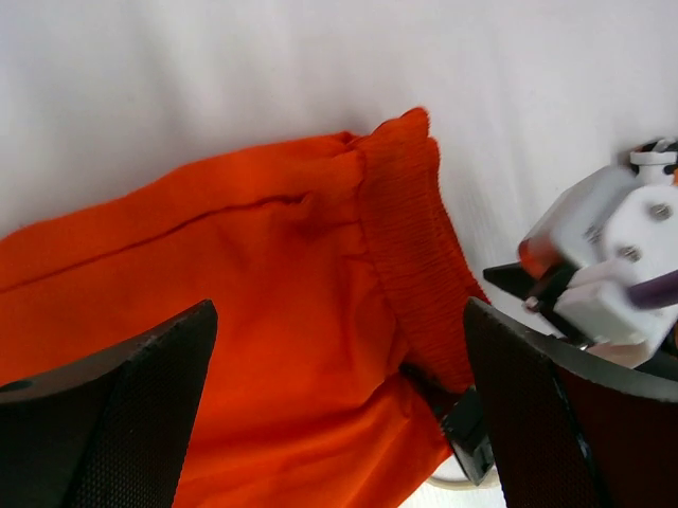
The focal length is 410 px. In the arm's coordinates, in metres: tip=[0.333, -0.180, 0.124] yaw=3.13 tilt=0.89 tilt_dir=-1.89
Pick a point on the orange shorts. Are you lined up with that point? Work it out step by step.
Orange shorts: at (319, 243)
Going straight down, the gripper lands at: (288, 284)
Offset right in the picture ≈ 0.019 m
Offset up in the picture ≈ 0.022 m
Picture right, in the arm's axes = (cos(yaw), sin(yaw)) = (cos(3.13), sin(3.13)) = (-1.000, 0.012)
Picture up, in the arm's axes = (-sin(yaw), cos(yaw)) = (-0.012, -1.000)
Move = offset right * picture right + offset up * picture up = 0.019 * (-1.000, 0.012) + 0.022 * (-0.012, -1.000) = (-0.019, -0.022) m
New position = tip + move = (0.333, -0.180) + (-0.019, -0.022) = (0.314, -0.202) m
Length of the move = sqrt((-0.019)^2 + (-0.022)^2) = 0.029 m
Lined up (within 0.02 m)? 0.029 >= 0.02, so no
